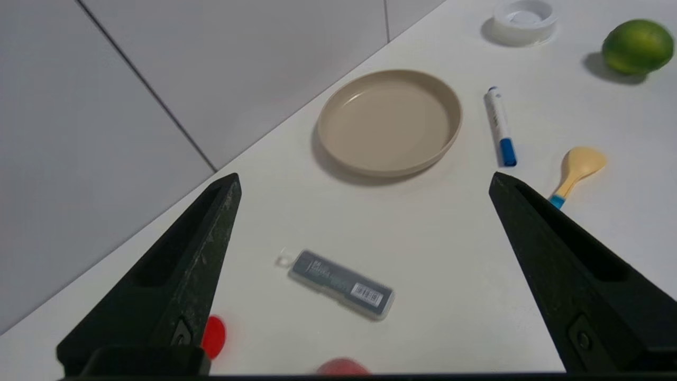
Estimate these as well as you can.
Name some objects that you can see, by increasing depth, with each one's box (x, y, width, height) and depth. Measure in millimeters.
1. gray rectangular box: [289, 250, 105, 70], 377 mm
2. red round object: [202, 315, 25, 45], 384 mm
3. wooden spoon: [550, 147, 57, 61], 421 mm
4. green fruit: [602, 20, 72, 55], 457 mm
5. blue white marker: [487, 86, 30, 81], 475 mm
6. beige round plate: [318, 70, 144, 107], 530 mm

